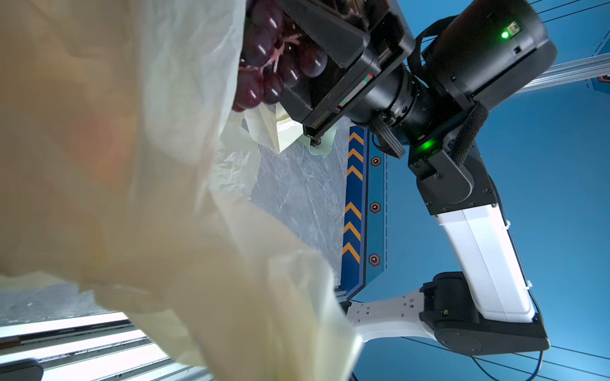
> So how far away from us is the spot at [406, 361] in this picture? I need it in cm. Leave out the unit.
70.2
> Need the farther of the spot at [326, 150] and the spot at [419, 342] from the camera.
spot at [419, 342]
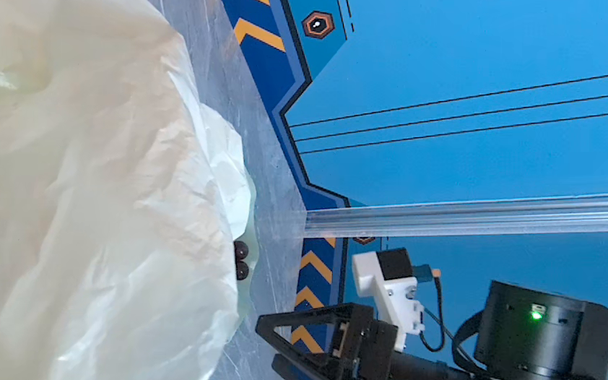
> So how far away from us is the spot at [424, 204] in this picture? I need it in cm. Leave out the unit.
109.5
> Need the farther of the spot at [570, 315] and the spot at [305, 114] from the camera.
spot at [305, 114]
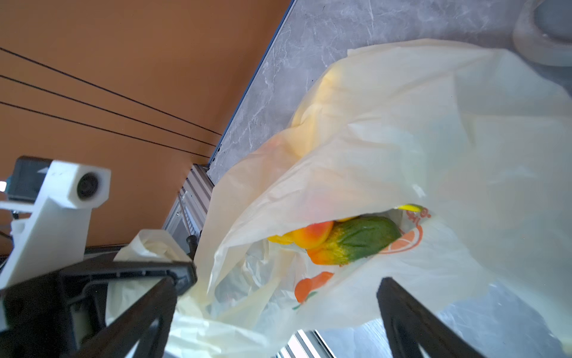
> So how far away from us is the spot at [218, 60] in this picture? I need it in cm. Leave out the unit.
45.8
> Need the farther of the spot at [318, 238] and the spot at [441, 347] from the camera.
spot at [318, 238]
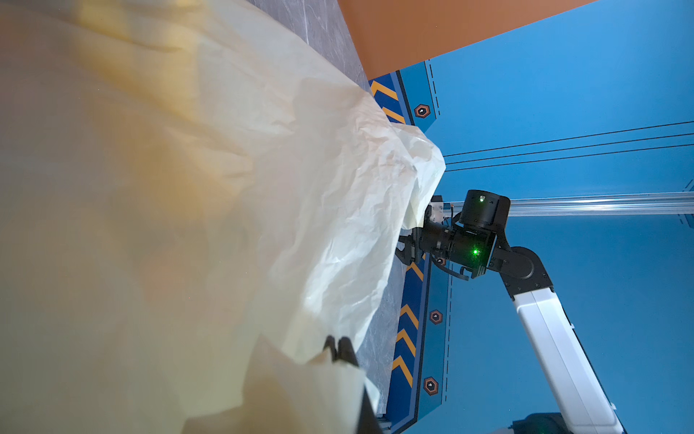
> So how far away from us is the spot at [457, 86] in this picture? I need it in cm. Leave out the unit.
63.9
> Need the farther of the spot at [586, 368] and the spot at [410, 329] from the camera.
spot at [410, 329]
